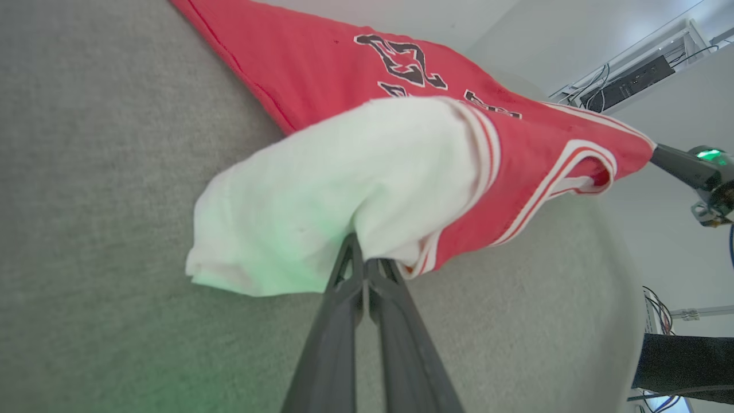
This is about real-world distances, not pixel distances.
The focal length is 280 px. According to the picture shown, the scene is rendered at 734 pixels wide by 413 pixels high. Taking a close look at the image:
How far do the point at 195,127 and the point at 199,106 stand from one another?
0.014 meters

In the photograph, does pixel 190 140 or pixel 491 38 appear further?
pixel 491 38

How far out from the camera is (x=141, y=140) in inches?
5.29

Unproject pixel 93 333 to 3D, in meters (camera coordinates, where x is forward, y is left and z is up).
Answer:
(0.100, 0.101, -0.050)

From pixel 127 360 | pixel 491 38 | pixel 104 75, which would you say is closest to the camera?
pixel 127 360

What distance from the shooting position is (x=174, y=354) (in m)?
0.109

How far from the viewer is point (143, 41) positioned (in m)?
0.154

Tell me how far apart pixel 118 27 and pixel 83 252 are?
127 millimetres

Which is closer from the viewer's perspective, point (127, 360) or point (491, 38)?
point (127, 360)

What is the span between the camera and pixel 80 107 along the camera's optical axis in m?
0.127

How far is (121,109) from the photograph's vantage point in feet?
0.445

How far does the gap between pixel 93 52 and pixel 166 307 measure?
137 millimetres

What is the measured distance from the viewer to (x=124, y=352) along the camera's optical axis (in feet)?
0.335

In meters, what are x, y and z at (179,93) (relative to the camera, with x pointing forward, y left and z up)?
(0.153, 0.102, 0.058)

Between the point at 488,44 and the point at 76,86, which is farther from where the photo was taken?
the point at 488,44

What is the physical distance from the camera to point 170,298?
0.378 feet

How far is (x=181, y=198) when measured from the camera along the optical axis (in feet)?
0.435

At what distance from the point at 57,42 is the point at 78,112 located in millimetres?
45

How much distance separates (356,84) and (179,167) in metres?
0.146

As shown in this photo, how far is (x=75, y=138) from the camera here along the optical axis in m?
0.121

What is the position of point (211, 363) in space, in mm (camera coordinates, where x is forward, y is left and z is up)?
(114, 63, -67)

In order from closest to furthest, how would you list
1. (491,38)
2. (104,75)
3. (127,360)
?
(127,360)
(104,75)
(491,38)

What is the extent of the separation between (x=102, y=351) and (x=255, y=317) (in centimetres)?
5.5
